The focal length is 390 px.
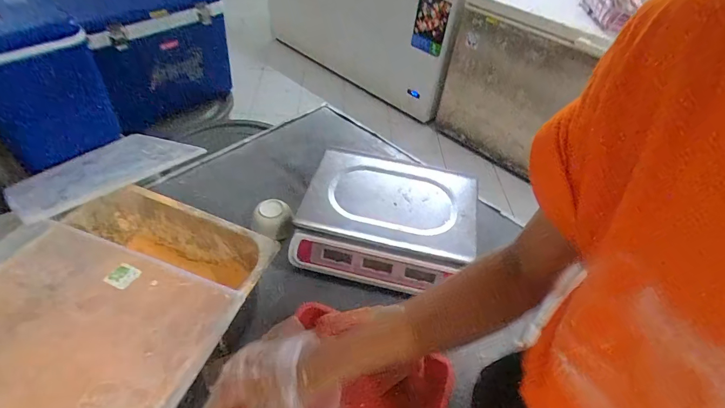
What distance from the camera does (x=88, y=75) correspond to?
101.8 centimetres

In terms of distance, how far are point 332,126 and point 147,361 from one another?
2.716ft

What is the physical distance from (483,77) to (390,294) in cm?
148.5

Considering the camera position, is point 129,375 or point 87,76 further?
point 87,76

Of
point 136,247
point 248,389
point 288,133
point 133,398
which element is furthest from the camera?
point 288,133

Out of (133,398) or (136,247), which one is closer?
(133,398)

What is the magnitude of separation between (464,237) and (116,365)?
1.818ft

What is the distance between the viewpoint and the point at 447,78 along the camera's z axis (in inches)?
79.20

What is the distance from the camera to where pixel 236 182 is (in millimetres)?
968

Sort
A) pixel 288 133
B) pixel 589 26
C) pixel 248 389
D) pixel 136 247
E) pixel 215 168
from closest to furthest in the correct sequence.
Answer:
pixel 248 389 → pixel 136 247 → pixel 215 168 → pixel 288 133 → pixel 589 26

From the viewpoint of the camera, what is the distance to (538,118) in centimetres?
191.4

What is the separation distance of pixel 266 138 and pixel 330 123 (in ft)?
0.68

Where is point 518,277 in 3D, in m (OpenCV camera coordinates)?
(0.164, 0.077, 0.410)

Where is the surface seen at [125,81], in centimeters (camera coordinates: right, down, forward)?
(-72.7, -37.4, 120.0)

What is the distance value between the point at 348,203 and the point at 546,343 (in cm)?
44.7

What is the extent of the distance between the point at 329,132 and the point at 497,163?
1.35 m

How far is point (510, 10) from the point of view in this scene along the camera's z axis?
174.7 centimetres

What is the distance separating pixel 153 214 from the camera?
698 millimetres

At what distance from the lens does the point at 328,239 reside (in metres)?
0.70

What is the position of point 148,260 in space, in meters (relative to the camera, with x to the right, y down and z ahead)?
(-0.312, 0.082, 0.571)

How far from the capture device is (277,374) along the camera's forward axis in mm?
403

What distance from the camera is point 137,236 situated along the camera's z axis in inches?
28.55

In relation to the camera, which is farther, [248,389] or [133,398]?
[133,398]
